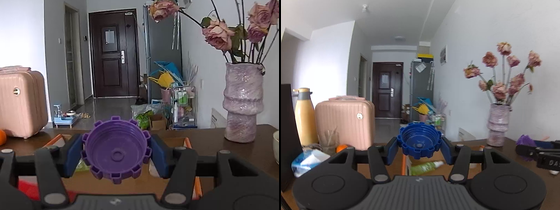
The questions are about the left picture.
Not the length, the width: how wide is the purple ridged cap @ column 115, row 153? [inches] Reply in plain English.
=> Probably around 1.8 inches.
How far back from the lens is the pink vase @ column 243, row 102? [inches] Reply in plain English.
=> Roughly 19.9 inches.
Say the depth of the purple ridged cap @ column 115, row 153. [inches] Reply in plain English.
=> I'd say 5.4 inches.
